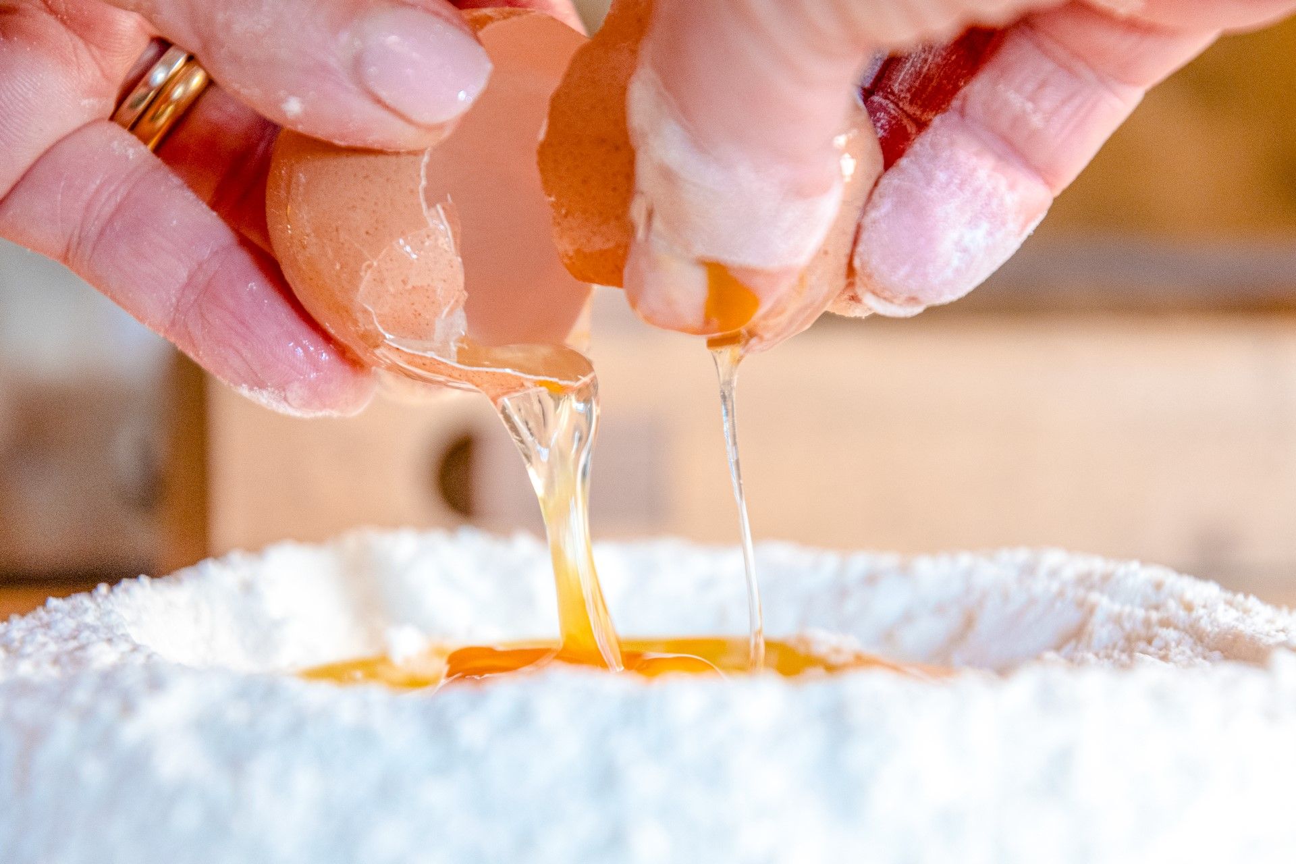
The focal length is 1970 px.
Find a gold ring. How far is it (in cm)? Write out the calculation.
Location: (162, 96)
Edge pixels: (131, 132), (194, 59)
Size in pixels = sqrt((194 - 131)^2 + (132 - 59)^2) = 96 px
Physical size ≈ 1.3 cm
Depth = focal length * physical size / size in pixels = 1970 * 1.3 / 96 = 26.7 cm
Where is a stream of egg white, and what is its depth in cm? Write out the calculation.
Location: (735, 466)
Edge pixels: (722, 347), (759, 671)
Size in pixels = sqrt((759 - 722)^2 + (671 - 347)^2) = 326 px
Physical size ≈ 3.8 cm
Depth = focal length * physical size / size in pixels = 1970 * 3.8 / 326 = 23.0 cm
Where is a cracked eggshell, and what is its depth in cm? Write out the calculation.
Location: (437, 217)
Edge pixels: (325, 328), (584, 40)
Size in pixels = sqrt((584 - 325)^2 + (328 - 40)^2) = 387 px
Physical size ≈ 4.4 cm
Depth = focal length * physical size / size in pixels = 1970 * 4.4 / 387 = 22.4 cm
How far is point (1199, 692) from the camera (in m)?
0.163
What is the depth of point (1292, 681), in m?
0.167
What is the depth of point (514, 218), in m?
0.231
